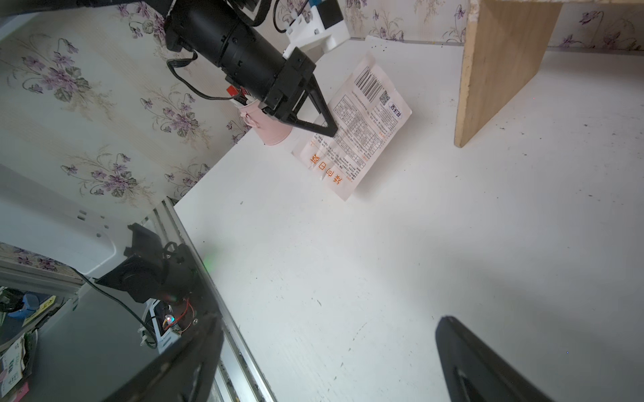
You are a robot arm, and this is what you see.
How far away from the fingertips is the white seed bag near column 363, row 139?
28.2 centimetres.
